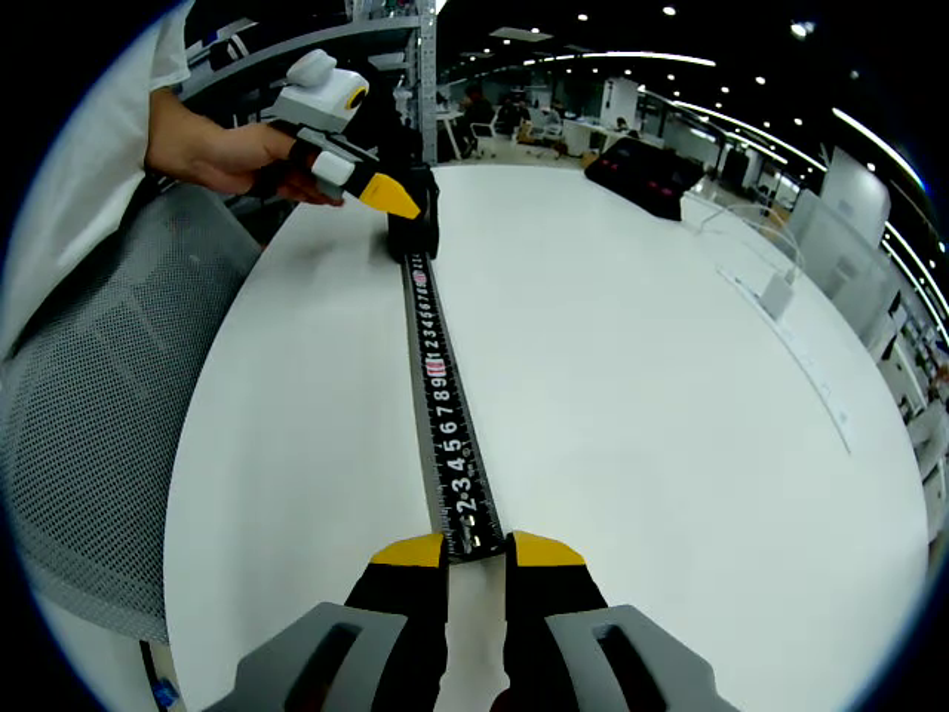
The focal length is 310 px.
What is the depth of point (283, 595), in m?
0.098
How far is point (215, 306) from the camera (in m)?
0.242
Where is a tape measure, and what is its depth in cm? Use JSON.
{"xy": [460, 490], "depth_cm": 12.2}
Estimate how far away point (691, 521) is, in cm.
12.6
